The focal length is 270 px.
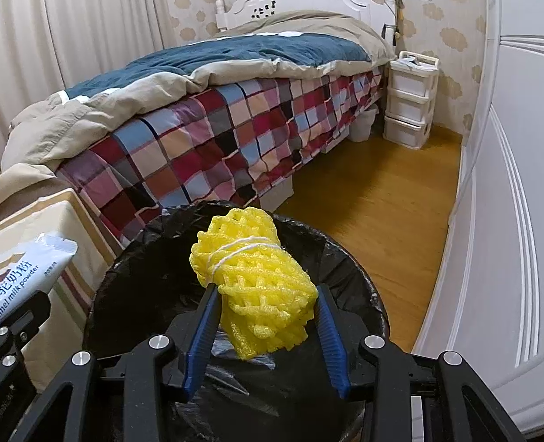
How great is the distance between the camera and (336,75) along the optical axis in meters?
0.897

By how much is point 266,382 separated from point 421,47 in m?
1.936

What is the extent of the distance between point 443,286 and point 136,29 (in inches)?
100.39

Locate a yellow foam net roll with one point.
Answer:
(255, 288)

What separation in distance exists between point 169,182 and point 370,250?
2.447 feet

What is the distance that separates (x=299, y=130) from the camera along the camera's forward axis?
859 mm

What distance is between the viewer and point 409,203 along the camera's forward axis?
1117 mm

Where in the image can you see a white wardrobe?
[529, 205]

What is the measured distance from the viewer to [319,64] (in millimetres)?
783

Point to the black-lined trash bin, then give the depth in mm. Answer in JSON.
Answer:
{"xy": [355, 275], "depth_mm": 225}

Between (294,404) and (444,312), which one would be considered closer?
(294,404)

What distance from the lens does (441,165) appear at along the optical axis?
4.355ft

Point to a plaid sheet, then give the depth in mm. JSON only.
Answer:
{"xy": [224, 136], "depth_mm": 612}

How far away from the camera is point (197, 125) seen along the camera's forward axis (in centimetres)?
54.0

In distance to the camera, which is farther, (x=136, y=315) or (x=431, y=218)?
(x=431, y=218)

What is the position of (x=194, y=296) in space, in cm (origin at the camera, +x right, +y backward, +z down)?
(-9.6, -31.5, 9.4)

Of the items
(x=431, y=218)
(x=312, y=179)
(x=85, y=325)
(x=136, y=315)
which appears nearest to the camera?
(x=85, y=325)

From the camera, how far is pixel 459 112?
138.5 centimetres

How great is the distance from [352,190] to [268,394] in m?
1.103

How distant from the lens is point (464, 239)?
1.997 feet

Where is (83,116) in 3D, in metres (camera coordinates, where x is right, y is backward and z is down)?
(-0.329, -0.361, -0.185)
